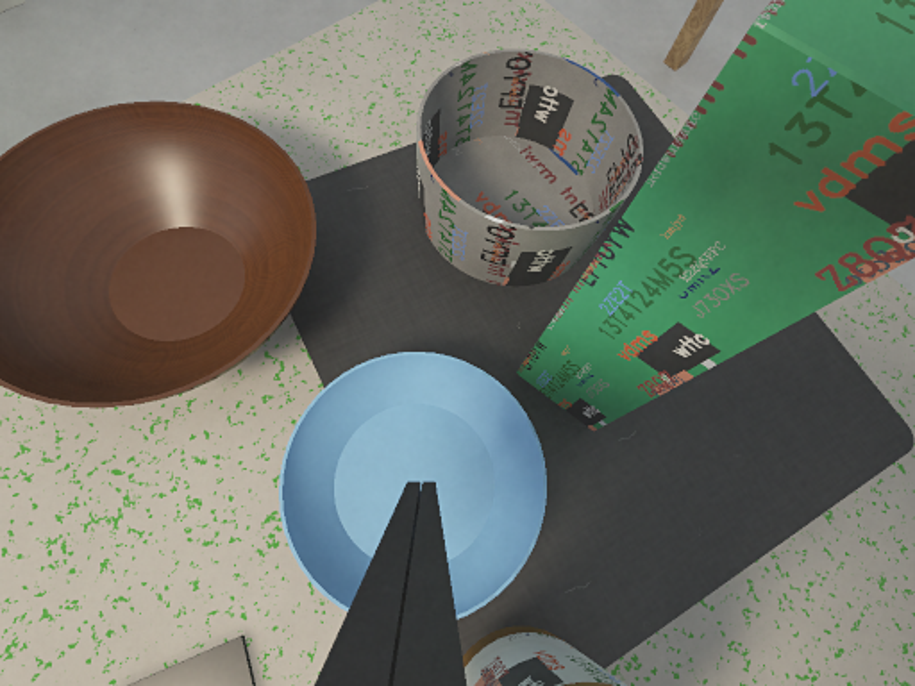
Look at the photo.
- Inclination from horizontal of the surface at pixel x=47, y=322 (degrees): 40°
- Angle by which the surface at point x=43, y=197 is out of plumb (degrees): 42°
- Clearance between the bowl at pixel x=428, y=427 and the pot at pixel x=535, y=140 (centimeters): 5.5 centimeters
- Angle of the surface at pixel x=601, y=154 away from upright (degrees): 3°
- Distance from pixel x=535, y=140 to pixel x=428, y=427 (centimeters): 18.6 centimeters
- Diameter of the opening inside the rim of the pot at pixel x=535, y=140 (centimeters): 10.3 centimeters
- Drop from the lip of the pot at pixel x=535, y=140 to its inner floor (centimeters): 5.4 centimeters
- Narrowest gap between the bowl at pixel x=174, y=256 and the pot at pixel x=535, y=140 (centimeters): 5.1 centimeters
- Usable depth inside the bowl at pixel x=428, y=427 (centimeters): 2.1 centimeters
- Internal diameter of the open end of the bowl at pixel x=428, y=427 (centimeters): 10.5 centimeters
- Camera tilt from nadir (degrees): 21°
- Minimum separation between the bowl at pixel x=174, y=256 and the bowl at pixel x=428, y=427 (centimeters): 3.0 centimeters
